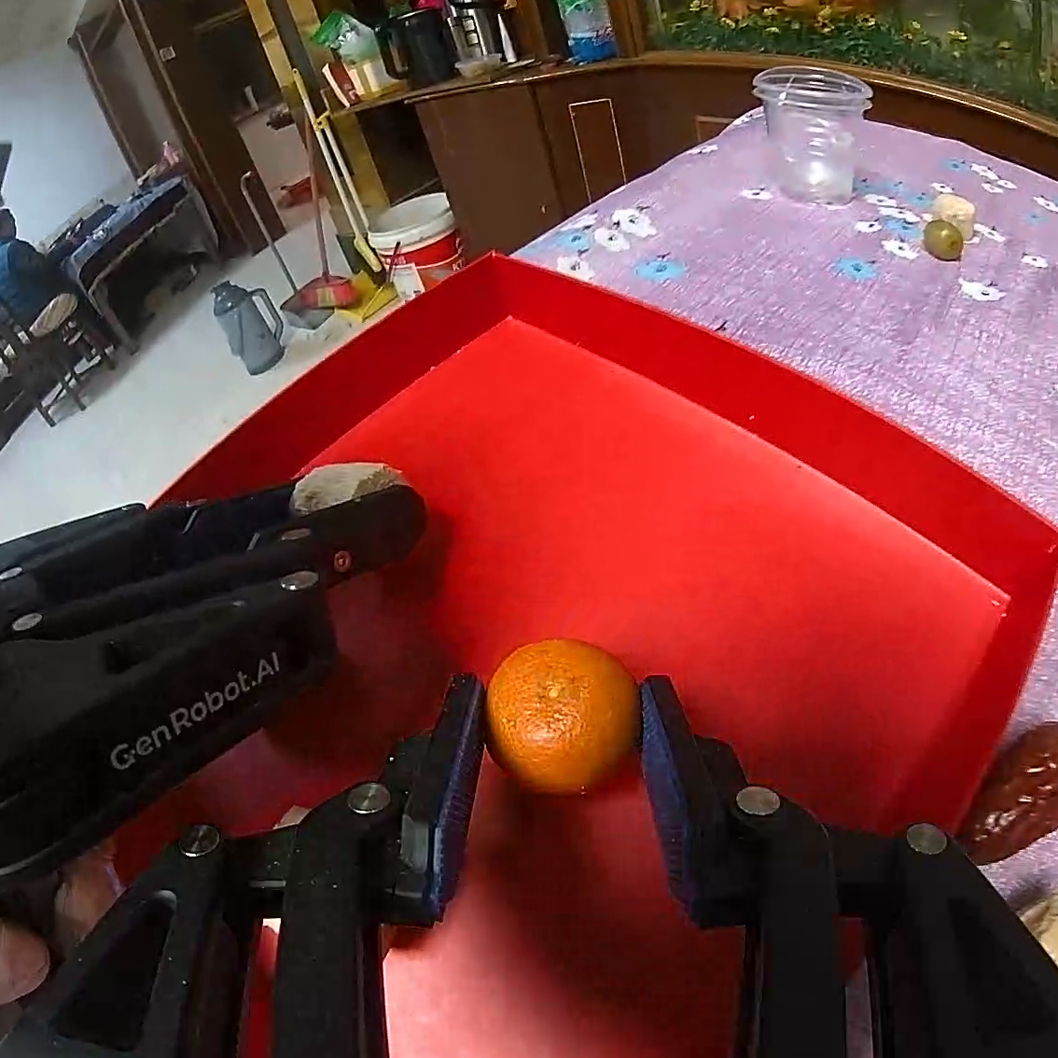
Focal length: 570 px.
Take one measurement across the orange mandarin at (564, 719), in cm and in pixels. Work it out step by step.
Actual size ≈ 3.2 cm
Endpoints: (564, 638), (564, 795)
Size in the image = 795 - 638 = 157 px
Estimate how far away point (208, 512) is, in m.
0.14
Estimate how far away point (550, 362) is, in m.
0.22
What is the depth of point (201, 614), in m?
0.08
